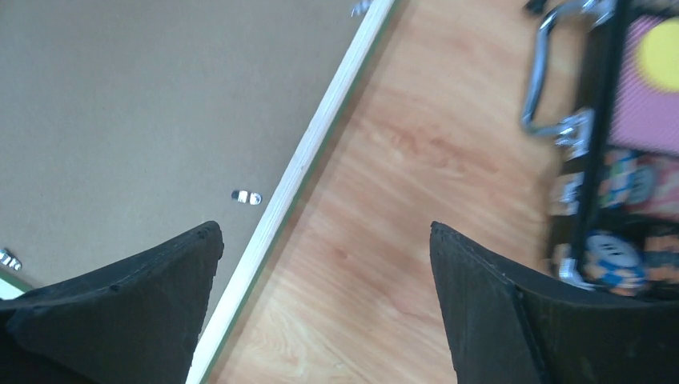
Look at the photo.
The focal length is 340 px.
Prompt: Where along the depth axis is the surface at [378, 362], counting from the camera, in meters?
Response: It's 0.257 meters away.

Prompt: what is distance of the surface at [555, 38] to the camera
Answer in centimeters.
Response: About 26.7 centimeters.

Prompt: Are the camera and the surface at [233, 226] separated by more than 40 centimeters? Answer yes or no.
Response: No.

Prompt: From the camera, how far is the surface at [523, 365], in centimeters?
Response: The surface at [523, 365] sits about 7.4 centimeters away.

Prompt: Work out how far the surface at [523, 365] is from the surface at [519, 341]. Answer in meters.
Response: The distance is about 0.005 meters.

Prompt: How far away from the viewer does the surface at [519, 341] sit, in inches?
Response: Depth: 3.0 inches.

